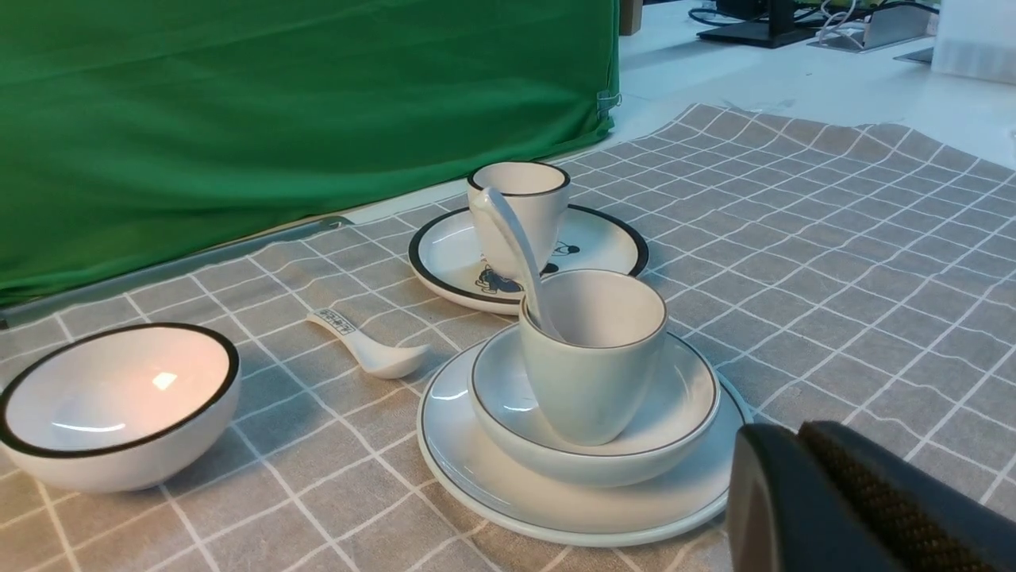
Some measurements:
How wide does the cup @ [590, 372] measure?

Close to 0.07 meters.

